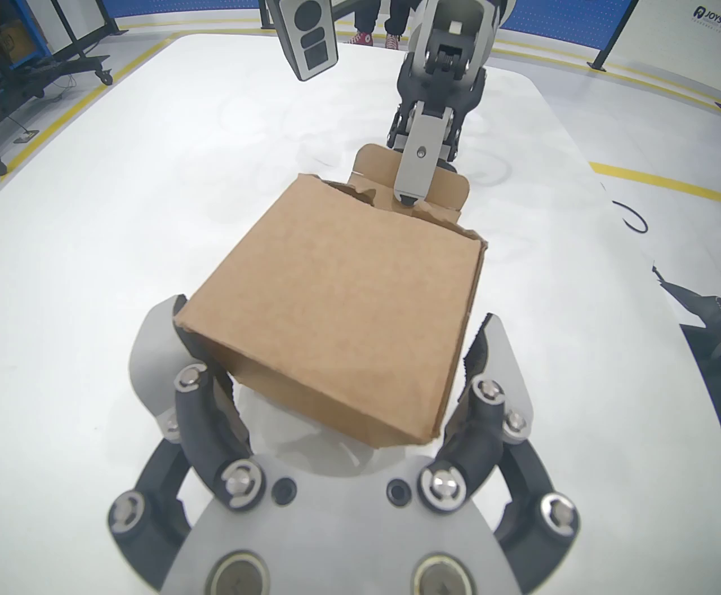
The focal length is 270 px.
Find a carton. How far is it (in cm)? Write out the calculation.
Pixel: (339, 304)
Endpoints: (247, 232), (463, 333)
Apparent size = √((463 - 247)² + (333 - 232)²) = 238 px
Real size ≈ 8.7 cm
Distance from the camera = focal length · real size / apparent size = 270 · 8.7 / 238 = 9.9 cm
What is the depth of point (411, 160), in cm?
15.7
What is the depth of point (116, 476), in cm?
12.4
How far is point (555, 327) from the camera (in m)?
0.18
